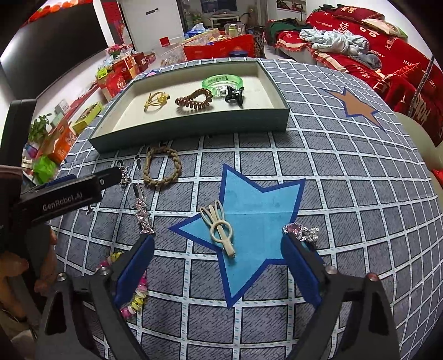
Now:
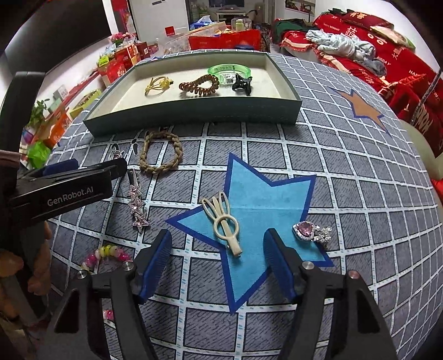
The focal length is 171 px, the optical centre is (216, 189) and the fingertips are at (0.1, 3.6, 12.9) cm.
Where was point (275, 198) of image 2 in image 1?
[266, 203]
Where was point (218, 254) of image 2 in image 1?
[215, 255]
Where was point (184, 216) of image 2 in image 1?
[184, 224]
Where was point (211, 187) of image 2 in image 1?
[207, 197]
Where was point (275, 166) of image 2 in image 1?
[266, 173]
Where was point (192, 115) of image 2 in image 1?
[189, 131]
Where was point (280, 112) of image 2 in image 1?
[270, 122]
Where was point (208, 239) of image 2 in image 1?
[206, 243]
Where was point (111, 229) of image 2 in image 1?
[121, 238]
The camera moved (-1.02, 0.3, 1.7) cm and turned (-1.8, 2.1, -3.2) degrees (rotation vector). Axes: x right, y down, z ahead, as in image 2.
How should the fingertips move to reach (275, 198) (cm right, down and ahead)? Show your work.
Same point in image 1: (266, 203)
Lens distortion: small
Corrected for the turn = (266, 203) rotated by (1.8, -2.1, 3.2) degrees = (258, 200)
Parallax in x = 258 - 275 = -17 px
Pixels from centre = 258 - 216 = 42 px
Depth = (focal length × move right - pixels from centre × move ahead) / parallax = (171 × (-1.02) - 42 × 1.7) / (-17) = (-174.42 - 71.4) / (-17) = -245.82 / (-17) = 14.5 cm
Right of the camera ≈ 5.2 cm
Down from the camera ≈ 0.8 cm
From the fingertips = (right, down, depth) - fingertips = (5.2, 0.8, 14.5) - (0.1, 3.6, 12.9) = (5.1, -2.8, 1.6) cm
Would closing now pinch that exact spot? no
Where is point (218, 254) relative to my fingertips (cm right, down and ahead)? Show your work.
Same point in image 1: (215, 255)
Lens distortion: small
Corrected for the turn = (215, 255) rotated by (1.8, -2.1, 3.2) degrees = (205, 249)
Parallax in x = 205 - 218 = -13 px
Pixels from centre = 205 - 216 = -11 px
Depth = (focal length × move right - pixels from centre × move ahead) / parallax = (171 × (-1.02) - (-11) × 1.7) / (-13) = (-174.42 - (-18.7)) / (-13) = -155.72 / (-13) = 12.0 cm
Right of the camera ≈ 0.1 cm
Down from the camera ≈ 4.7 cm
From the fingertips = (right, down, depth) - fingertips = (0.1, 4.7, 12.0) - (0.1, 3.6, 12.9) = (0.0, 1.1, -0.9) cm
Would closing now pinch that exact spot? yes
